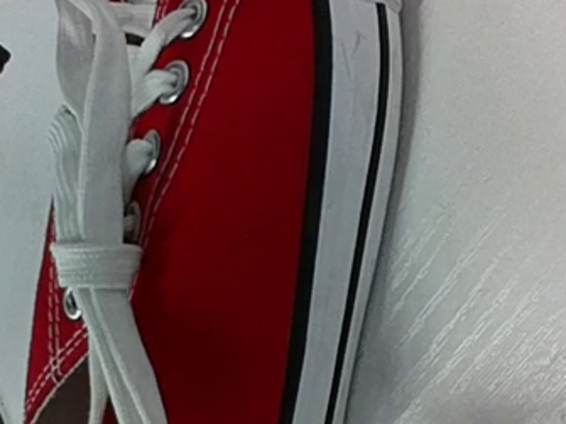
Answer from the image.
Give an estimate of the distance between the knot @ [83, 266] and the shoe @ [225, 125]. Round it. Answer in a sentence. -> The distance from the knot @ [83, 266] to the shoe @ [225, 125] is 4 centimeters.
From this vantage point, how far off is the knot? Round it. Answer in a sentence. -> Along the camera's viewing axis, the knot is 11 centimeters out.
